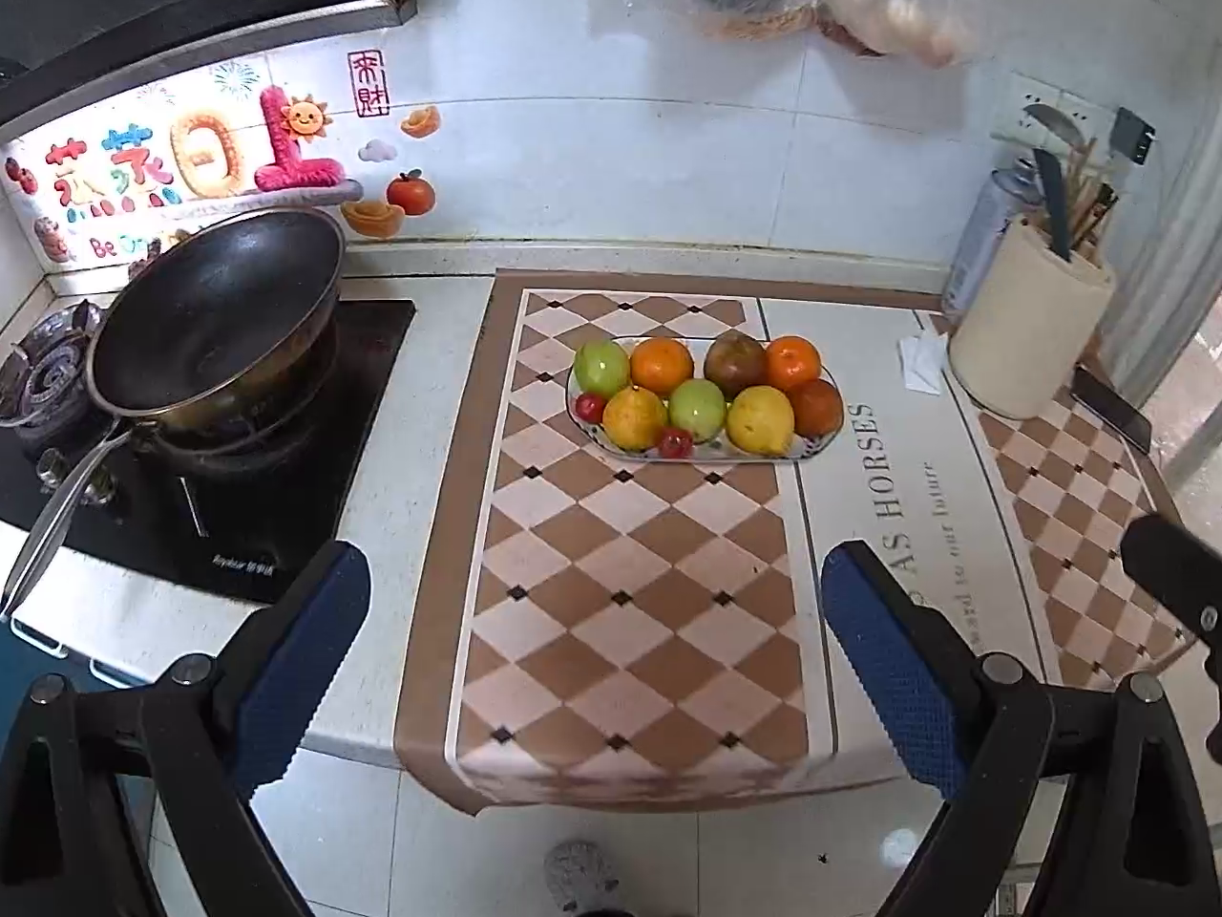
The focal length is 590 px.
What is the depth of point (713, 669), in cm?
41.0
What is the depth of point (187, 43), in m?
0.42
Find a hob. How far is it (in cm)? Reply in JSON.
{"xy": [282, 494], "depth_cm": 50.7}
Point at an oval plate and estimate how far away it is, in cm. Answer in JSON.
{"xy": [809, 448], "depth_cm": 53.8}
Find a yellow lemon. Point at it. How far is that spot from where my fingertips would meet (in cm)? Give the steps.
Where the fingertips would meet: pixel (591, 530), depth ≈ 13.1 cm
Yellow lemon: pixel (761, 419), depth ≈ 50.6 cm
Ahead = object depth - fingertip depth = 50.6 - 13.1 = 37.5 cm
Right of the fingertips ≈ 15.0 cm
Down from the fingertips ≈ 0.3 cm
Distance = √(ahead² + right² + down²) = √(37.5² + 15.0² + 0.3²) = 40.4 cm
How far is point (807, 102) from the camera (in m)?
0.57
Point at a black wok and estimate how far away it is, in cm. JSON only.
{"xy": [215, 312], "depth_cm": 58.2}
